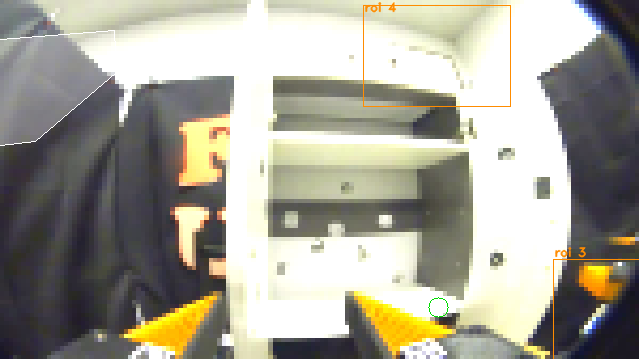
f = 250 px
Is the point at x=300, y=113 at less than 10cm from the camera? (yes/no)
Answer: no
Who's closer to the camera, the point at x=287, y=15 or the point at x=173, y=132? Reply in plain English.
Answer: Between the point at x=287, y=15 and the point at x=173, y=132, the lens is nearest to the point at x=173, y=132.
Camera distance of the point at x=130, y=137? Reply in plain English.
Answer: In camera coordinates, the point at x=130, y=137 has a depth of 35.3cm.
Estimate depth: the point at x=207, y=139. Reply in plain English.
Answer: Along the camera's viewing axis, the point at x=207, y=139 is 37.1cm out.
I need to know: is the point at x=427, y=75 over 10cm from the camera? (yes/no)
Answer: yes
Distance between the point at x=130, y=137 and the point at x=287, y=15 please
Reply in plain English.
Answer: The point at x=287, y=15 lies at a distance from the point at x=130, y=137 of about 54.4cm.
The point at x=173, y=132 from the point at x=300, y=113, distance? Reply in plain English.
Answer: A string stretched from the point at x=173, y=132 to the point at x=300, y=113 would measure 25.0cm.
